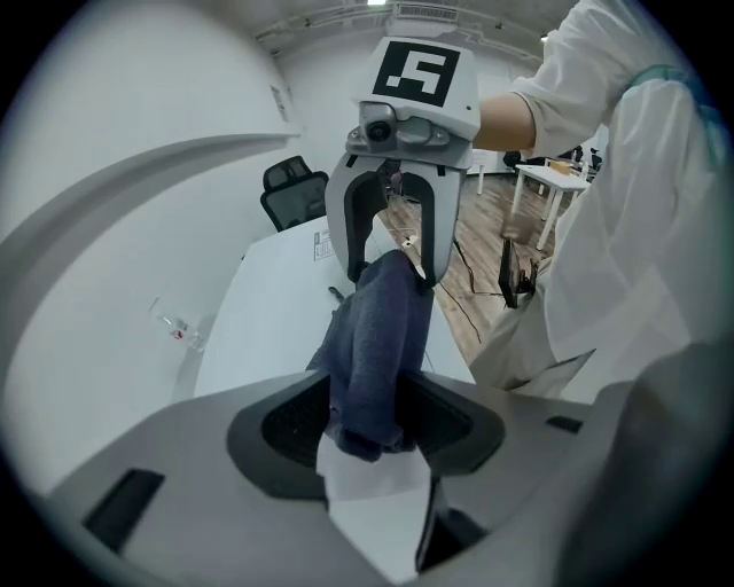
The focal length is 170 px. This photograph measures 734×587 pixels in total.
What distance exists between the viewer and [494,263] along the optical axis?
1.48m

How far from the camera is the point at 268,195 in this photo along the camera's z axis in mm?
1033

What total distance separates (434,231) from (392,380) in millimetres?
105

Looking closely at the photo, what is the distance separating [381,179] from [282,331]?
0.600ft

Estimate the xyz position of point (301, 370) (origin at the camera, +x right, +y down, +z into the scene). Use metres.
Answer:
(-0.059, 0.074, 0.147)

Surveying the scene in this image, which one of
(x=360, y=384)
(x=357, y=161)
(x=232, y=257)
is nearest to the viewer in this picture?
(x=360, y=384)

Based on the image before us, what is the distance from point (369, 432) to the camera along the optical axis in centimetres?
7.2

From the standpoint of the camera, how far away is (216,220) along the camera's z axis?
0.80 meters

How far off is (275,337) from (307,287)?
0.246ft

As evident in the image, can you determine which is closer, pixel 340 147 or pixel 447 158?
pixel 447 158

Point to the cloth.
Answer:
(373, 344)

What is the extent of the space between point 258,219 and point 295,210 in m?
0.37

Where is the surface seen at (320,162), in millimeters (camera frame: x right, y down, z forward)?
(-870, -2531, 2869)

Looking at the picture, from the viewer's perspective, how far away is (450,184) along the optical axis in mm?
108

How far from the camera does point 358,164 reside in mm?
123

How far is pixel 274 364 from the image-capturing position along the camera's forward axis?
15.6 cm

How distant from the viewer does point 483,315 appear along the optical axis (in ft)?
3.81

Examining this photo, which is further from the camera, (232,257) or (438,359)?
(232,257)
